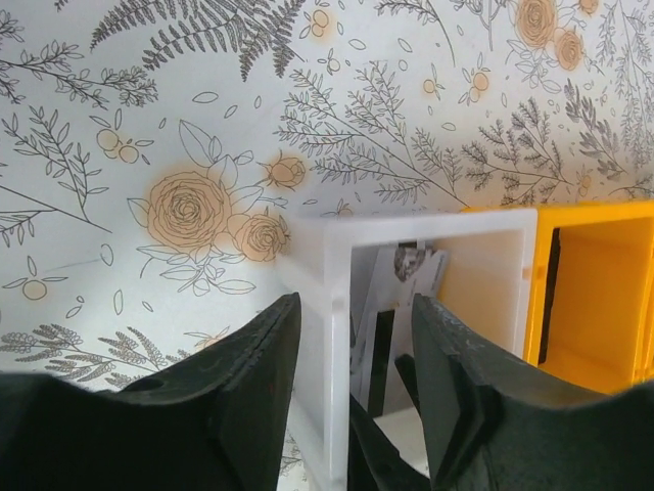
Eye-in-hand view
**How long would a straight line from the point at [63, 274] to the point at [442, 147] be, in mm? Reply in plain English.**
The 3D distance between the point at [63, 274] and the point at [442, 147] comes to 225 millimetres.

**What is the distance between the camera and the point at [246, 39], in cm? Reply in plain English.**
The camera sees the point at [246, 39] at a depth of 22.6 centimetres.

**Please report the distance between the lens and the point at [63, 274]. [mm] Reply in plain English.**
The point at [63, 274] appears at a camera distance of 216 millimetres.

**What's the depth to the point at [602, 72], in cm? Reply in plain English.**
Looking through the camera, the point at [602, 72] is about 32.9 centimetres away.

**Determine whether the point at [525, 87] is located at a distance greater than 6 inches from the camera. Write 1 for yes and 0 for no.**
1

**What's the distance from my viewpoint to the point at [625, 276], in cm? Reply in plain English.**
The point at [625, 276] has a depth from the camera of 28.3 centimetres.

